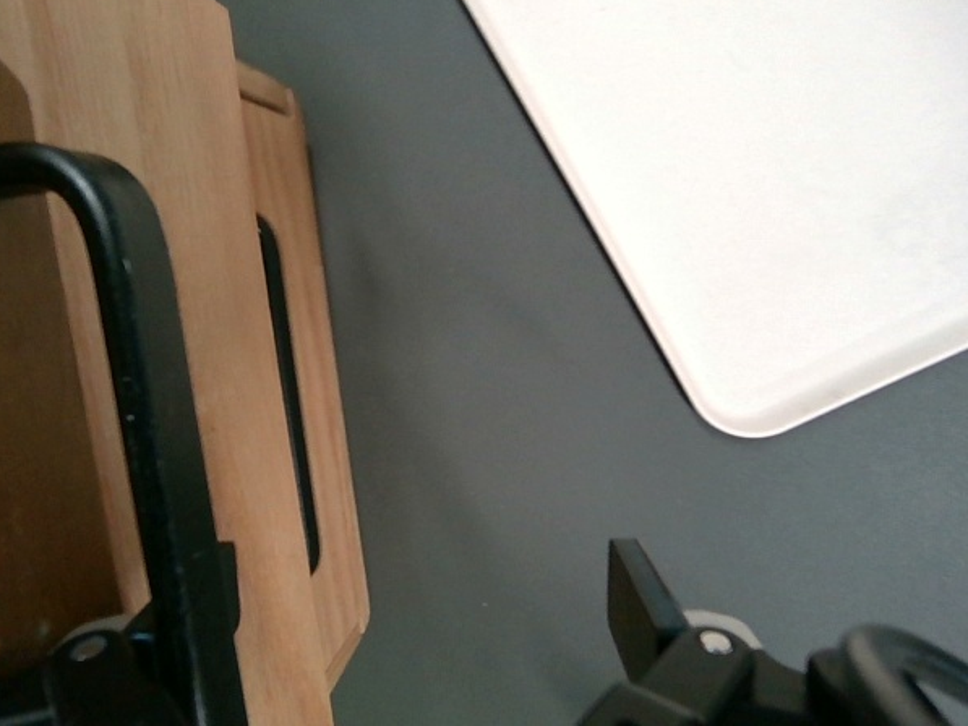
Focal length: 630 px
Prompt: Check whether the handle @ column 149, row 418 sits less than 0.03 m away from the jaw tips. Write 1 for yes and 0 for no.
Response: 0

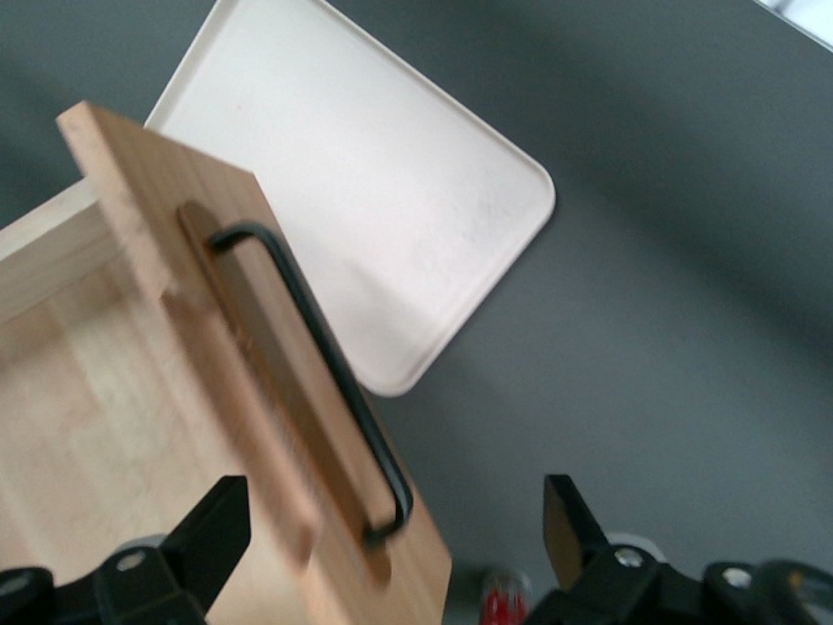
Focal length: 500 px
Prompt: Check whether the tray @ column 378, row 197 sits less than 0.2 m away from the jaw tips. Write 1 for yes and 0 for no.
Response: 0

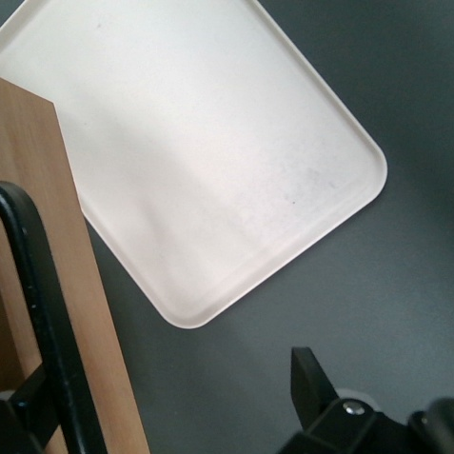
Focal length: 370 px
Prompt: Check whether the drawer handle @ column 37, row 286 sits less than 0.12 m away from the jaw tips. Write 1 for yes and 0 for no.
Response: 1

